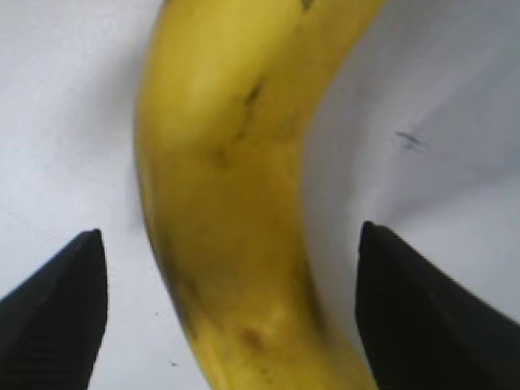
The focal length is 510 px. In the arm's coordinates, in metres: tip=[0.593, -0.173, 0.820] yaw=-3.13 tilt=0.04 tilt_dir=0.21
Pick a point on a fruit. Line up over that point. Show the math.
Fruit: pixel (243, 186)
Where the gripper would land: (230, 263)
Gap right in the picture ≈ 0.003 m
Gap up in the picture ≈ 0.029 m
Picture right, in the arm's axes = (cos(yaw), sin(yaw)) = (cos(-3.13), sin(-3.13)) = (-1.000, -0.012)
Picture up, in the arm's axes = (-sin(yaw), cos(yaw)) = (0.012, -1.000)
Move = gap right × picture right + gap up × picture up = 0.003 × (-1.000, -0.012) + 0.029 × (0.012, -1.000) = (-0.003, -0.029) m
Goal = tip + move = (0.593, -0.173) + (-0.003, -0.029) = (0.590, -0.202) m
Distance to move = √((-0.003)² + (-0.029)²) = 0.029 m
Lined up to begin with (within 0.02 m)? 0.029 ≥ 0.02, so no
